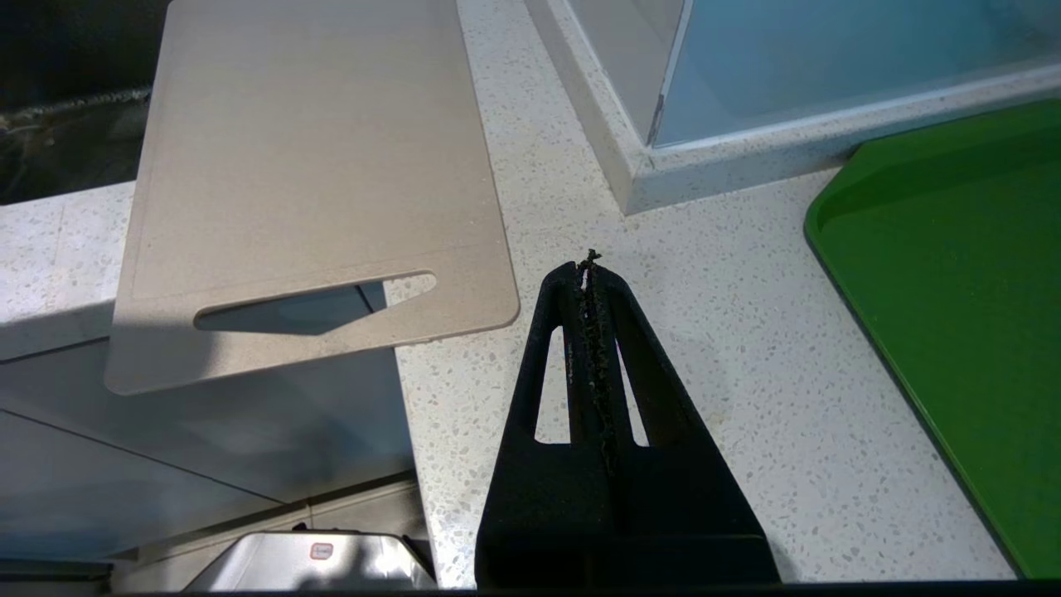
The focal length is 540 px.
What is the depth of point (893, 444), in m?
0.29
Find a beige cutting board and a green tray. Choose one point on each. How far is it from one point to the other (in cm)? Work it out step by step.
Beige cutting board: pixel (315, 181), depth ≈ 37.7 cm
Green tray: pixel (933, 218), depth ≈ 37.1 cm
Offset across the image ≈ 43.6 cm
Depth offset = 37.7 - 37.1 = 0.6 cm
Distance = sqrt(offset across the image^2 + depth offset^2) = sqrt(43.6^2 + 0.6^2) = 43.6 cm
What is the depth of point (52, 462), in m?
0.56
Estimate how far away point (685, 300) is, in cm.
33.4
